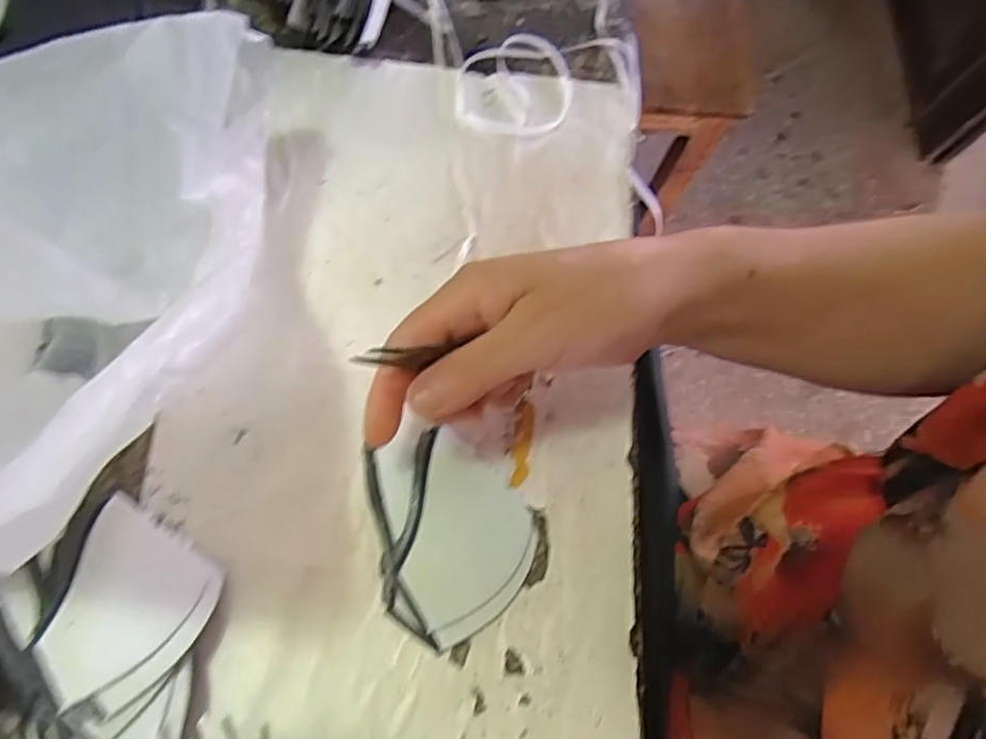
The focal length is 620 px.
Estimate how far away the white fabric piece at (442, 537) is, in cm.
31.2
